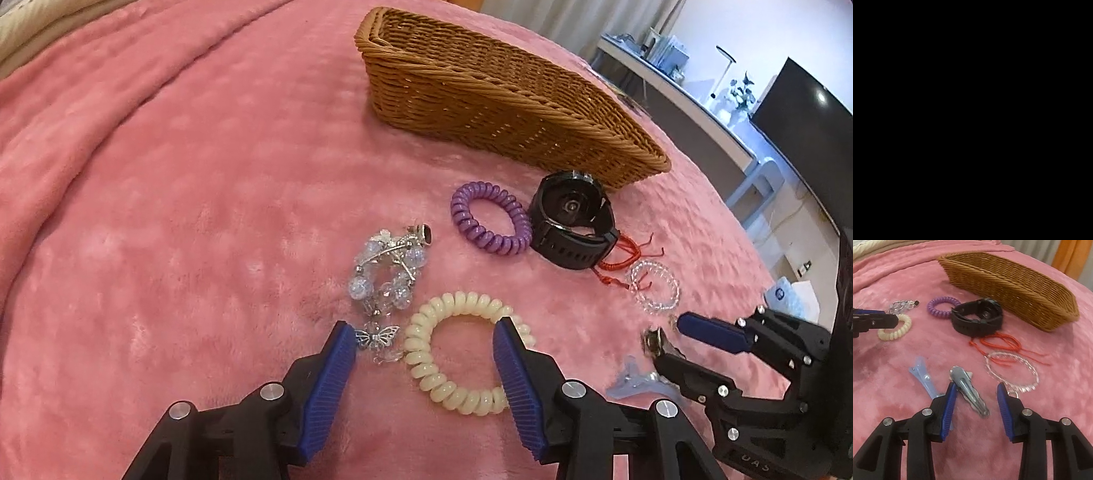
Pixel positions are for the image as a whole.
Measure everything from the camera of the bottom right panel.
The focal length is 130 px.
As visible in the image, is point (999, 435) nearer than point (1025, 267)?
Yes

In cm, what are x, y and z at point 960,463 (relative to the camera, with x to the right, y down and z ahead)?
(-1.1, 8.8, 8.9)

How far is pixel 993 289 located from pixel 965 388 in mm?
169

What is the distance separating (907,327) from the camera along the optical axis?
162mm

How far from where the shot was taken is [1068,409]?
12.8 centimetres

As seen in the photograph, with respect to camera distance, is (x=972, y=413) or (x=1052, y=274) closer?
(x=972, y=413)

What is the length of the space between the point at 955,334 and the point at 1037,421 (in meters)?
0.139

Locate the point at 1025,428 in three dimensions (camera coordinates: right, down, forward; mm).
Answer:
(28, 38, 63)

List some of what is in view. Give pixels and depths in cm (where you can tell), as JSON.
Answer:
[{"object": "red cord", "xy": [998, 341]}, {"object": "silver hair clip", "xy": [969, 390], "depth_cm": 12.3}, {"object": "pale blue clip", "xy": [922, 374], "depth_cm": 13.1}, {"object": "cream tie", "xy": [895, 331]}, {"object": "clear bead bracelet", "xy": [1013, 374]}]

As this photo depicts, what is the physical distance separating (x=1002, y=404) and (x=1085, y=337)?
292mm

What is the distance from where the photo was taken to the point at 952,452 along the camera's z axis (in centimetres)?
9.4

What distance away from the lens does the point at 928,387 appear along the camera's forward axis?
0.124 m

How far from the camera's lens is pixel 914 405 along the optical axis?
112 millimetres

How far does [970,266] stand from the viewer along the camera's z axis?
0.608ft

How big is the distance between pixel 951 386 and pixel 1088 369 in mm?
230

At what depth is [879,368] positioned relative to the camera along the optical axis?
0.125 m

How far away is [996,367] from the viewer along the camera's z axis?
5.91 inches
